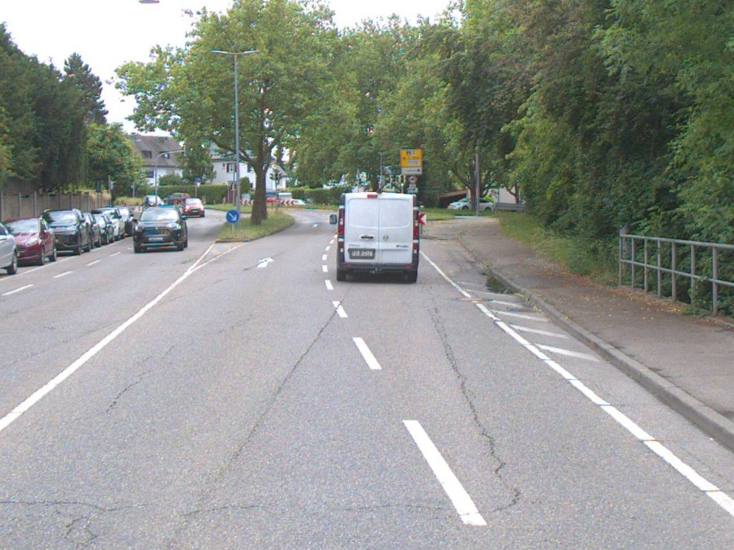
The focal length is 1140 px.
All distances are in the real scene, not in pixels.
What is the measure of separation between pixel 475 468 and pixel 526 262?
79.4ft

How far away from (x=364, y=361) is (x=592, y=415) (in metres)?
3.58

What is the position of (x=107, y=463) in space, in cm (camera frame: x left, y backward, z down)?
(162, -712, 111)

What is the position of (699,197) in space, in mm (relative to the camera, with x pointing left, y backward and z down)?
(-5066, -17284, -1115)

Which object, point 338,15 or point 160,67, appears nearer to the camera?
point 160,67

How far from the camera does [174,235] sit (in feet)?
142

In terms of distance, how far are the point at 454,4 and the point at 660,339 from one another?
34438 mm

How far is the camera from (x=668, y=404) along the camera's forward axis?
32.0 ft

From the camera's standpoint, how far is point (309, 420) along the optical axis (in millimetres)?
8604

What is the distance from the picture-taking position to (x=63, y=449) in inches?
303

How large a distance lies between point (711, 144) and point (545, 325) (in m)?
3.57

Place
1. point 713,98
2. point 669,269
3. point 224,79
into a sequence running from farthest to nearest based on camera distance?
point 224,79 → point 669,269 → point 713,98

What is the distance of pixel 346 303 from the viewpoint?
19.9 meters

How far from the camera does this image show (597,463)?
739cm

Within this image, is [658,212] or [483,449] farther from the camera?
[658,212]

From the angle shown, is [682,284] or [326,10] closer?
[682,284]

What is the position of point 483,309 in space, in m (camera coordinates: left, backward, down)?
(-1.96, -19.11, 0.54)

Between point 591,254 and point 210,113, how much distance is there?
36.1m

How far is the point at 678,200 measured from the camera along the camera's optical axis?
20481 mm

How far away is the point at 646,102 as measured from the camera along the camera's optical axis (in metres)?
22.3

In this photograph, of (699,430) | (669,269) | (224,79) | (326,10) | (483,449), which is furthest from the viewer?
(326,10)

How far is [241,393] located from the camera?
996cm

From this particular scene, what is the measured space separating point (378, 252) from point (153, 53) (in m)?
41.7
